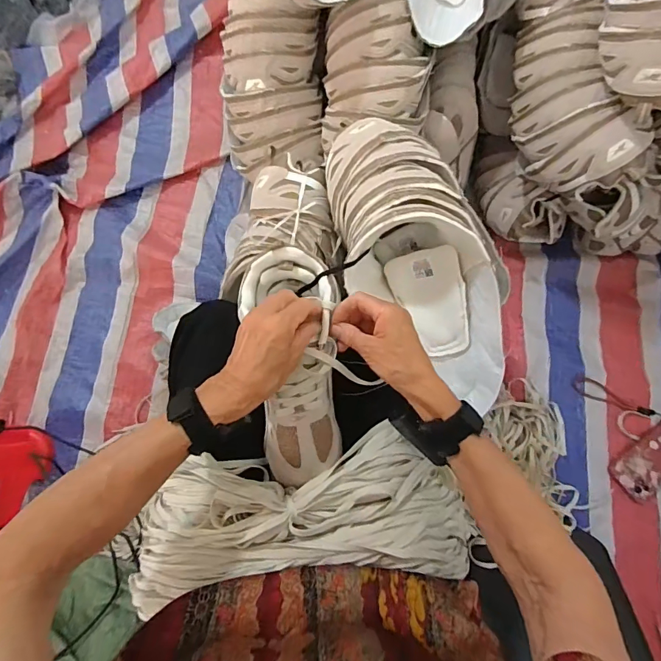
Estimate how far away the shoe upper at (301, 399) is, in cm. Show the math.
Edge pixels: (288, 247), (291, 486)
Real size ≈ 25.5 cm
Apparent size = √((291 − 288)² + (486 − 247)²) = 239 px
Focal length ≈ 420 px
Depth = focal length × real size / apparent size = 420 × 25.5 / 239 = 44.8 cm
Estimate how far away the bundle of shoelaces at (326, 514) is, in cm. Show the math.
Edge pixels: (130, 576), (475, 531)
Real size ≈ 36.5 cm
Apparent size = √((475 − 130)² + (576 − 531)²) = 348 px
Depth = focal length × real size / apparent size = 420 × 36.5 / 348 = 44.1 cm
